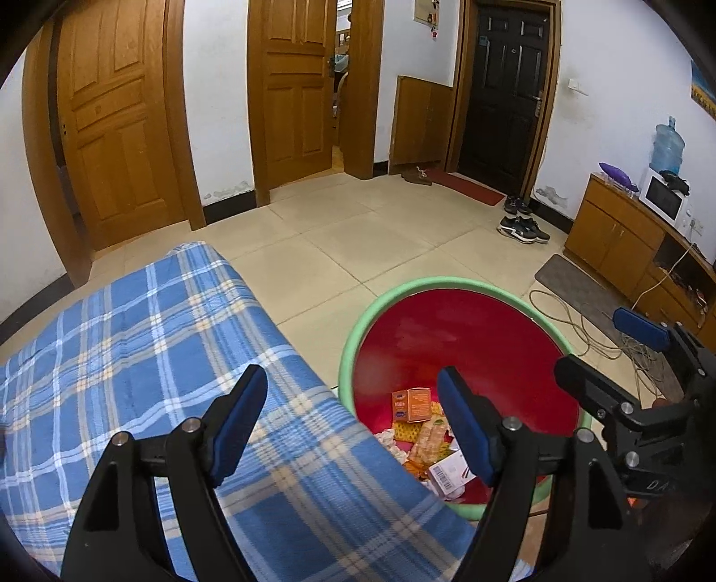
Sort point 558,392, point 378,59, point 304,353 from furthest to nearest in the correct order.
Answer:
point 378,59 > point 304,353 > point 558,392

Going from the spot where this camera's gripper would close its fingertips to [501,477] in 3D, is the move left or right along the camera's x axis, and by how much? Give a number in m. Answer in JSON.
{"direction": "right", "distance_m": 0.038}

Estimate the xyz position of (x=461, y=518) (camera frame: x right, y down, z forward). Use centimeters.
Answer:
(6.4, 13.3, 11.6)

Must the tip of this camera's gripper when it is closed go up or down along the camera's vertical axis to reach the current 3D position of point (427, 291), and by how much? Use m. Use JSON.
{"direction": "up", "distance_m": 0.040}

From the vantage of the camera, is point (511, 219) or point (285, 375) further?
point (511, 219)

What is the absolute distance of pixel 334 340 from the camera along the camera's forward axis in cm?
90.9

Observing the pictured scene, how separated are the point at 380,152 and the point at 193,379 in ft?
7.335

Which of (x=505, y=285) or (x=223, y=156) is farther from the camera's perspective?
(x=223, y=156)

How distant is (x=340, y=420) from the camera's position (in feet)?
0.545

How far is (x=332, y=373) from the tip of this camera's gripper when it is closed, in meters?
0.714

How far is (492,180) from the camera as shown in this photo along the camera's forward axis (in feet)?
7.293

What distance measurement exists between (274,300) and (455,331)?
0.830m

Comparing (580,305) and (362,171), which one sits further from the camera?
(362,171)

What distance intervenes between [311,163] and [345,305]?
1.536 metres

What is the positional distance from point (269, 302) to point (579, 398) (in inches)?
40.54

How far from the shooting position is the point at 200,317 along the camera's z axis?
226mm

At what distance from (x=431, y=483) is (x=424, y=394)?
13.9cm

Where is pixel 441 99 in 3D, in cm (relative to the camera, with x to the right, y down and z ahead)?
(78.0, -176.3, 191.8)

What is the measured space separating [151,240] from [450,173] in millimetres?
2607

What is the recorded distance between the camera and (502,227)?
1488mm

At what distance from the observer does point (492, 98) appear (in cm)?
179.0

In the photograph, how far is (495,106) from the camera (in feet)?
5.941

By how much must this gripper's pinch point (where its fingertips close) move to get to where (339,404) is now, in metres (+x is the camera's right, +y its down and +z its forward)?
(-0.010, 0.039, 0.047)

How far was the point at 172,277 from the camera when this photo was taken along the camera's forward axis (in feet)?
0.869

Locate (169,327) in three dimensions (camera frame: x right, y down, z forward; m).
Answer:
(-0.172, 0.029, 0.213)

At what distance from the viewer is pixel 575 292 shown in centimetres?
113.8

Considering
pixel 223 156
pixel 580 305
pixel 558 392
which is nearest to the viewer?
pixel 558 392
